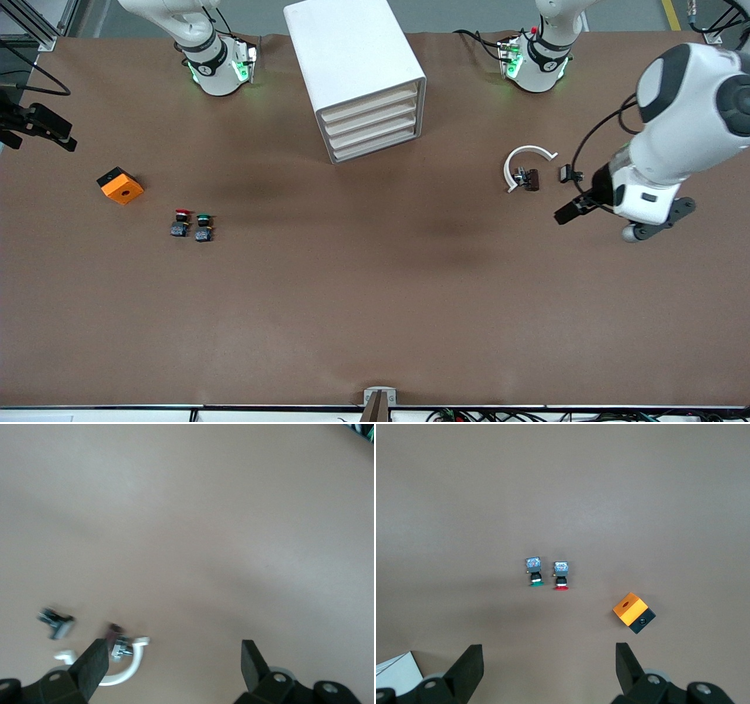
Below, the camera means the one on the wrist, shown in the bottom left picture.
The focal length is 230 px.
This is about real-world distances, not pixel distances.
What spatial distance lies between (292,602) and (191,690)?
314mm

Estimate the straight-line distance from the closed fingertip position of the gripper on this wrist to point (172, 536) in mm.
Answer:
328

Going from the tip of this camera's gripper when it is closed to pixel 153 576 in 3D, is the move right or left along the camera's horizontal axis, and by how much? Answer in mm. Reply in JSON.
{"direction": "left", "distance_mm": 64}

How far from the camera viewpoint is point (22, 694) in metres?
0.10

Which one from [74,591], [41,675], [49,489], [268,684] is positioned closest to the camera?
[268,684]

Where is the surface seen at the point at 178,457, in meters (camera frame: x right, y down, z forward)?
(-0.020, -0.213, 0.439)

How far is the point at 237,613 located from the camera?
0.50m

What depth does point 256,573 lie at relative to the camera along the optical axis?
489mm

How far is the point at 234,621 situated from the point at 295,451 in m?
0.38

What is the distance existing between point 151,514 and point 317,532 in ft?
1.16

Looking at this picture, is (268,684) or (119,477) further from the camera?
(119,477)

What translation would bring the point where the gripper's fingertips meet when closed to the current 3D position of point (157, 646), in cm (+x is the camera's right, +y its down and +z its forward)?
(-5.9, 11.8, 34.7)

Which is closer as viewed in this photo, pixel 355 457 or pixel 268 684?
pixel 268 684

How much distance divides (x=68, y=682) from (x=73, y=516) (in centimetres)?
41.9

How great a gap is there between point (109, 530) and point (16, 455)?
0.706 ft

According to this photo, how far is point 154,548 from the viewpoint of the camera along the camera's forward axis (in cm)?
47.0

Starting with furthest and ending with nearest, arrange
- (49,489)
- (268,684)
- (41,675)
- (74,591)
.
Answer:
(41,675) → (74,591) → (49,489) → (268,684)

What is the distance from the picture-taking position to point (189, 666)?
0.52m

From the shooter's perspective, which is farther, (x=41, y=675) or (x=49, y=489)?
(x=41, y=675)

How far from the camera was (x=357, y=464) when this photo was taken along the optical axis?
1.492ft

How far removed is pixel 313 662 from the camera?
0.54m

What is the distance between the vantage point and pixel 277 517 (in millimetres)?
468

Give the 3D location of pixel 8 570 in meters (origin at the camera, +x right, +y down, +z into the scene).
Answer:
(-0.373, 0.009, 0.466)

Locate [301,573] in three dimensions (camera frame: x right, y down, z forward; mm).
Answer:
(248, 17, 494)

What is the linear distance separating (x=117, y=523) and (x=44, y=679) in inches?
15.25

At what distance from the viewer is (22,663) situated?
505 mm

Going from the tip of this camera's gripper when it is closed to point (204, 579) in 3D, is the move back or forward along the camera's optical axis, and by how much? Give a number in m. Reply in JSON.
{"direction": "forward", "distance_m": 0.323}
